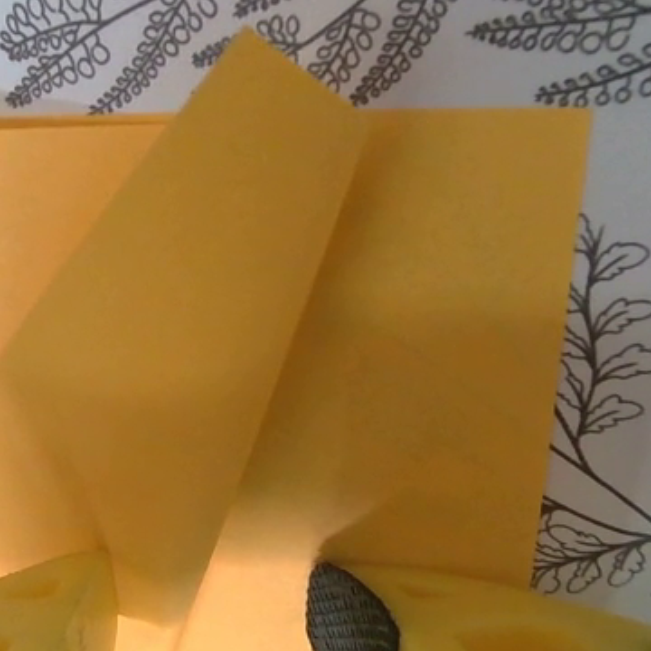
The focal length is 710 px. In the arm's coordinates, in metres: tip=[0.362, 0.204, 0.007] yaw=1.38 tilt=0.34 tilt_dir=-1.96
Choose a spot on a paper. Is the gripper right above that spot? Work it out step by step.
Paper: pixel (391, 369)
Going straight down, the gripper lands at: (238, 579)
Gap right in the picture ≈ 0.018 m
Gap up in the picture ≈ 0.035 m
Picture right, in the arm's axes = (cos(yaw), sin(yaw)) = (cos(1.38), sin(1.38)) = (0.190, 0.982)
Picture up, in the arm's axes = (-sin(yaw), cos(yaw)) = (-0.982, 0.190)
Move = gap right × picture right + gap up × picture up = 0.018 × (0.190, 0.982) + 0.035 × (-0.982, 0.190) = (-0.031, 0.024) m
New position = tip + move = (0.362, 0.204) + (-0.031, 0.024) = (0.331, 0.228) m
Length of the move = √((-0.031)² + 0.024²) = 0.039 m
Lined up (within 0.02 m)? 0.039 ≥ 0.02, so no
